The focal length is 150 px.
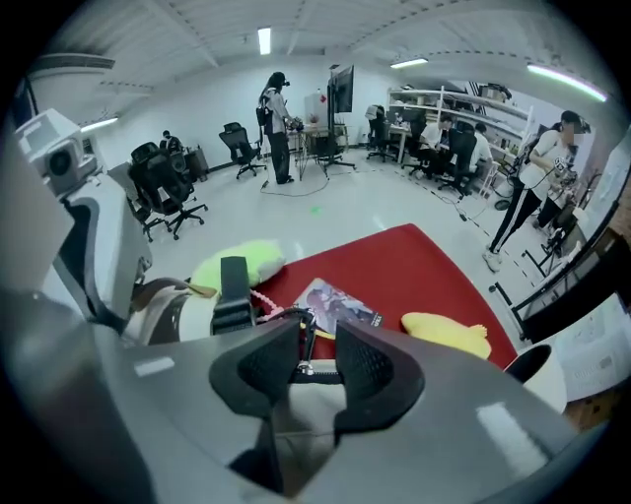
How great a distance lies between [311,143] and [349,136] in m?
1.574

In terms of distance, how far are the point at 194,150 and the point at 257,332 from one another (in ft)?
16.132

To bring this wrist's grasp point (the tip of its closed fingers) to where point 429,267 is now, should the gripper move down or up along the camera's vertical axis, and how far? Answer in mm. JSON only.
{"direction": "up", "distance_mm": 26}

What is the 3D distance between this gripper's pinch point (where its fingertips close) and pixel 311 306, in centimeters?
5.1

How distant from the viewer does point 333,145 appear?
7.986 feet

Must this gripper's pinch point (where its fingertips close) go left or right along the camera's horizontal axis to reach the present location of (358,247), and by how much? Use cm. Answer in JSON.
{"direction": "right", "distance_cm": 6.4}

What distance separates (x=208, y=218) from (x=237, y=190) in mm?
748

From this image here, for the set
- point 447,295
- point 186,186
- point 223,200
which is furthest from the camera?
point 223,200

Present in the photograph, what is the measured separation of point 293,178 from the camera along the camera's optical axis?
7.560ft

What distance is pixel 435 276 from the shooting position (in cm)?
16.8

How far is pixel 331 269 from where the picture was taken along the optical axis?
193mm

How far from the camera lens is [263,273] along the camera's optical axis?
0.506 ft

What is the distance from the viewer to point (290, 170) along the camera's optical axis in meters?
2.612

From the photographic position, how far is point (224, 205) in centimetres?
187.8

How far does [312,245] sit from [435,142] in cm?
281.1

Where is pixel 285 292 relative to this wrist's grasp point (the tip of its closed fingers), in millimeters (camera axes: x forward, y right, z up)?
(66, -34, -1)

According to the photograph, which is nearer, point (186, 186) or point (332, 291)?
point (332, 291)

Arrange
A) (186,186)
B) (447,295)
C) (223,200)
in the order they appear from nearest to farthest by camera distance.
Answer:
1. (447,295)
2. (186,186)
3. (223,200)

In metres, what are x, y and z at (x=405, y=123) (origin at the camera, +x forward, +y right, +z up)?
(2.682, 2.087, 3.034)

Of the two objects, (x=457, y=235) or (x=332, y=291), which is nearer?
(x=332, y=291)

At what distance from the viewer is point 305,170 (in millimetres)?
2565

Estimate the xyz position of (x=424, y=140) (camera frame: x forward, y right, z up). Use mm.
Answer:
(1923, 1814, 1873)

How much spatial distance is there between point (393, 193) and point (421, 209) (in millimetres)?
454

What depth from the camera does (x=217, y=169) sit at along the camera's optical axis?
3.303 m

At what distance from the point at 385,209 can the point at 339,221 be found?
0.613 metres

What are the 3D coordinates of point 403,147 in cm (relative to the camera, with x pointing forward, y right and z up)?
(267.0, 185.9, 224.0)

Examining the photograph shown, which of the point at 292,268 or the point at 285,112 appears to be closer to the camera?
the point at 292,268
